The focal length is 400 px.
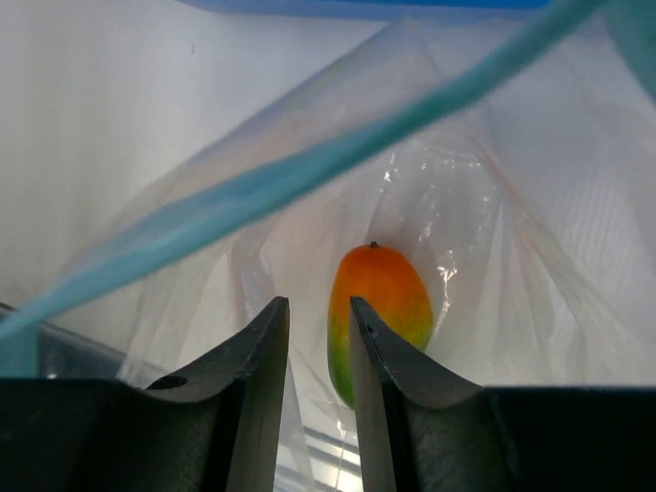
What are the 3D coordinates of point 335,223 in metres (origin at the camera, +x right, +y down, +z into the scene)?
(0.006, -0.018, 0.289)

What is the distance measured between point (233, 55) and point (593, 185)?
10.03 inches

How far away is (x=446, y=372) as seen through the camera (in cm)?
8.1

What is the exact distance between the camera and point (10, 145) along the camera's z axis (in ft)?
1.227

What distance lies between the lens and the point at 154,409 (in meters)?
0.038

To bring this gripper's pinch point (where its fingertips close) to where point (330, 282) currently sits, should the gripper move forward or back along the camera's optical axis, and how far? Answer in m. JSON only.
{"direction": "forward", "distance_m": 0.149}

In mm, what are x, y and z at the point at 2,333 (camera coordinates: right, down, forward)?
(-330, 86, 403)

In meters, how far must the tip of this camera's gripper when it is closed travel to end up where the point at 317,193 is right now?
0.153

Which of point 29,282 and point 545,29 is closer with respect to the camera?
point 545,29

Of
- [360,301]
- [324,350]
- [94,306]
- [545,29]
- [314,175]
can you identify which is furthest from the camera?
[94,306]

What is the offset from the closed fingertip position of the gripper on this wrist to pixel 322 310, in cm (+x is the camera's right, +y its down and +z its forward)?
(0.0, 2.6, 15.6)

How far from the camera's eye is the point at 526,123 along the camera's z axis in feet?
0.788

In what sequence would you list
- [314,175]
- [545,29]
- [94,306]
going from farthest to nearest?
[94,306], [314,175], [545,29]

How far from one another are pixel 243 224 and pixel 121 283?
13.8 cm

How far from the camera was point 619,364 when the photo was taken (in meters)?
0.247

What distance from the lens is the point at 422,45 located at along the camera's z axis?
250mm

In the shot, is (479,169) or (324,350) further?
(324,350)

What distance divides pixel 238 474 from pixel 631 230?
26.0 centimetres

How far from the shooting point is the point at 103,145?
34.0 cm

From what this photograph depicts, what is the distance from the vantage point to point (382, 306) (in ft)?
0.737

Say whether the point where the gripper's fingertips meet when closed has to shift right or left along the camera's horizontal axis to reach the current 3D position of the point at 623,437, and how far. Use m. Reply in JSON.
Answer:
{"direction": "right", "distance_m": 0.027}

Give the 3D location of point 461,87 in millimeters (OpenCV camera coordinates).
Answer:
(83, -100, 248)

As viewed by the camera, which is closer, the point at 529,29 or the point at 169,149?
the point at 529,29

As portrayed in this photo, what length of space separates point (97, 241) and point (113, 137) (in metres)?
0.095

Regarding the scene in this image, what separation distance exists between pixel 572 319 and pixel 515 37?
175mm

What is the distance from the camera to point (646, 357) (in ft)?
0.795

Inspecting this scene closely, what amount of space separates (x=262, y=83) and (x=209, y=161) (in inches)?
2.85
